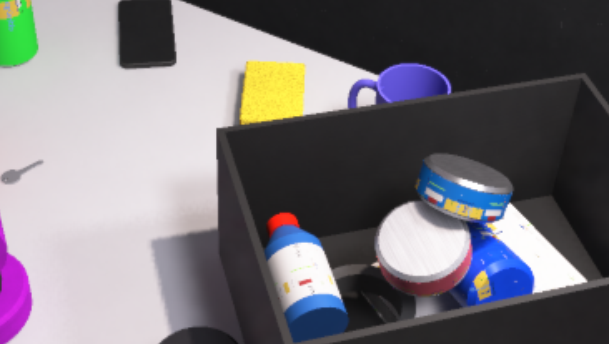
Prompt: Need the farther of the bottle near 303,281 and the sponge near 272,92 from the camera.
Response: The sponge is further.

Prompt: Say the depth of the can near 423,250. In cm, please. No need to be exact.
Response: I'd estimate 94 cm.

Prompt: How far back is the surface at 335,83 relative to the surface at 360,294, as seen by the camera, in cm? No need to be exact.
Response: About 24 cm.

